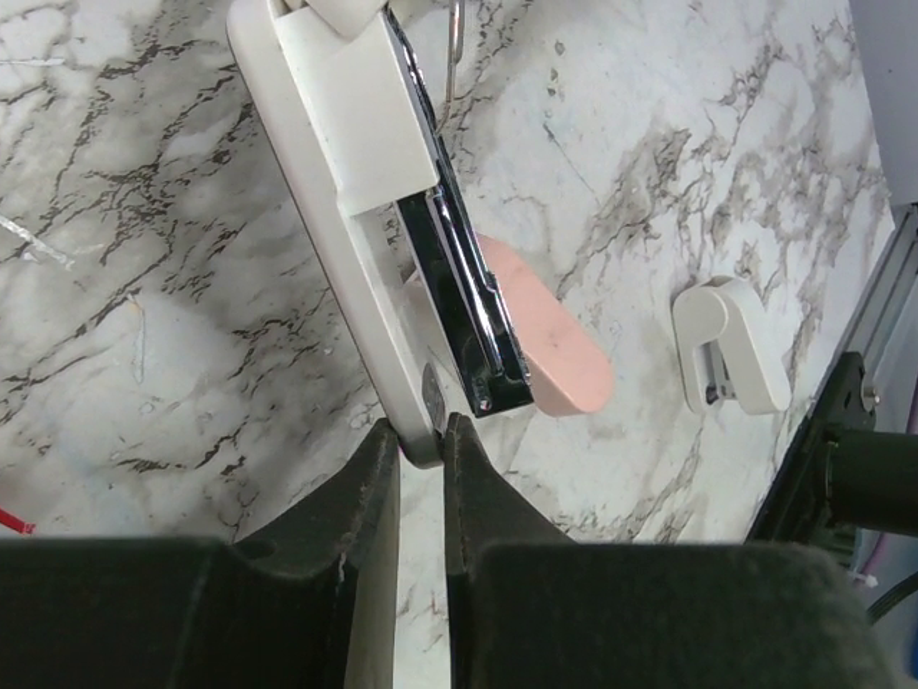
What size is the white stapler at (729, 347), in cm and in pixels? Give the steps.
Real span: about 6.1 cm
Endpoints: (718, 278), (740, 406)
Span in the image = sqrt((740 - 718)^2 + (406 - 278)^2) = 130 px
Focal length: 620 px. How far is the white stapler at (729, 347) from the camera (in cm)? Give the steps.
Distance from the camera = focal length * real span / span in the image = 620 * 6.1 / 130 = 29.1 cm
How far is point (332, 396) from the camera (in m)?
0.174
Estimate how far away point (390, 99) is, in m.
0.113
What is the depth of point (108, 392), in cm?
13.6
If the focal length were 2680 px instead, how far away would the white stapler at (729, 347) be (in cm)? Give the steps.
Distance from the camera = focal length * real span / span in the image = 2680 * 6.1 / 130 = 125.8 cm
